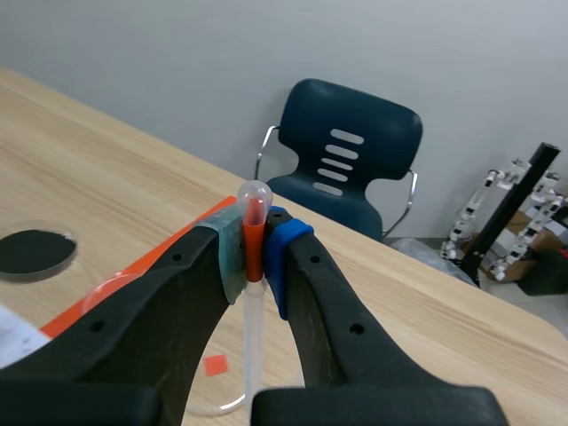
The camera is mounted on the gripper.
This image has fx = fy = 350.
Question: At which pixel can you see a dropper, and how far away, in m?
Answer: 253,232, 0.1 m

